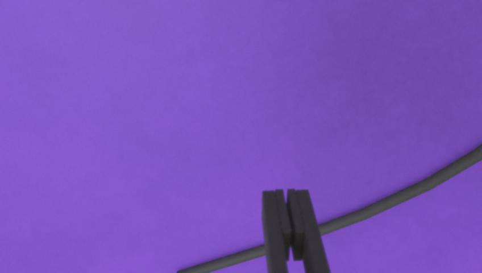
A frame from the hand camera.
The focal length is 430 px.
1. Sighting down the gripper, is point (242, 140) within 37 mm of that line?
Yes.
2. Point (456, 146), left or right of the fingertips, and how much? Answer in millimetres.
right: 96
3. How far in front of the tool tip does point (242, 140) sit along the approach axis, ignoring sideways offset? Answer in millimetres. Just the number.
76
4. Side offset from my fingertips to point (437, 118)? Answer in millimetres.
right: 83
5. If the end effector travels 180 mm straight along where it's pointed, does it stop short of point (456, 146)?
No.
